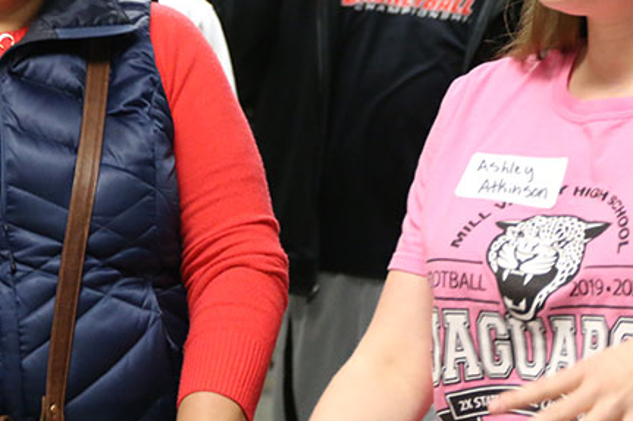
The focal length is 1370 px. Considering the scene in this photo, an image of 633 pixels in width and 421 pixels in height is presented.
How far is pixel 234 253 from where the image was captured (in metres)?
1.66

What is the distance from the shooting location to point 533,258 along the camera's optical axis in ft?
4.32

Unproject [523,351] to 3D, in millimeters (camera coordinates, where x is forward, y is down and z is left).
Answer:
(1333, 134, -196)

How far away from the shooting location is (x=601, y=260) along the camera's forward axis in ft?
4.19

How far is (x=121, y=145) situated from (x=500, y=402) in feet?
2.06

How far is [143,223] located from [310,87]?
1.20m

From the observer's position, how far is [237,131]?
1.70 m

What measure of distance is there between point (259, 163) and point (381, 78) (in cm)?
106

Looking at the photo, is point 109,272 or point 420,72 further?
point 420,72

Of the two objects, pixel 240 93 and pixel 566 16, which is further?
pixel 240 93

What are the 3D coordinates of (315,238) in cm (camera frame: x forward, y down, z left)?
(277, 6, 0)

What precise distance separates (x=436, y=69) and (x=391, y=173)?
23 cm

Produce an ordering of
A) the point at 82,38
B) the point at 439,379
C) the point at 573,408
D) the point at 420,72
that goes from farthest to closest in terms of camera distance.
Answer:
the point at 420,72 > the point at 82,38 > the point at 439,379 > the point at 573,408

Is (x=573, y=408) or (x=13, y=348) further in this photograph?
(x=13, y=348)

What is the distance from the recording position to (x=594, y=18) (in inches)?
55.1

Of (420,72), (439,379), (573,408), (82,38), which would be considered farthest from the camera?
(420,72)

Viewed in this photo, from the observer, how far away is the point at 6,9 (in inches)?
68.6

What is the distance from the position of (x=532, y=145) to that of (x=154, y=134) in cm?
48

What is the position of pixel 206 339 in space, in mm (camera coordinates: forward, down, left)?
(1611, 151, 129)

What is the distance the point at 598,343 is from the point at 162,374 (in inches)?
22.5

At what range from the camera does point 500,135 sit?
143cm

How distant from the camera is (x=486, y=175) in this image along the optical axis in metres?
1.40

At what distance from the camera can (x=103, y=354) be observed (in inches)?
62.2
